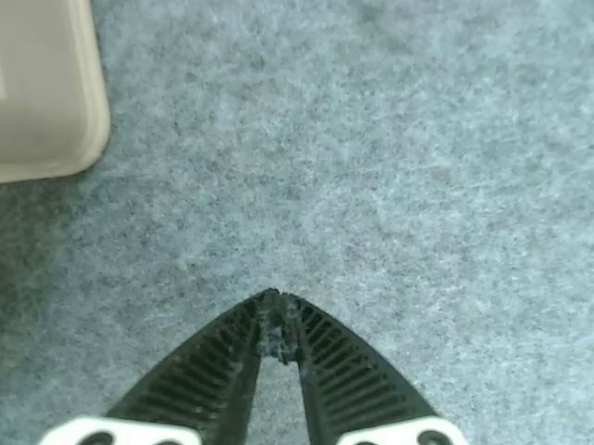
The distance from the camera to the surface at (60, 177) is 0.14 meters.
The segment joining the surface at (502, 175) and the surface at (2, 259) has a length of 0.17 meters.
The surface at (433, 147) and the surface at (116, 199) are 0.11 meters apart.
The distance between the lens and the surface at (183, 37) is 0.14 meters.
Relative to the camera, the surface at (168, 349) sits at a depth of 0.15 meters.
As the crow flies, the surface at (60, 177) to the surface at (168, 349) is 0.07 meters.
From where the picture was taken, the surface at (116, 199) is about 0.14 meters away.
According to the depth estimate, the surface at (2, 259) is 0.15 meters from the camera.
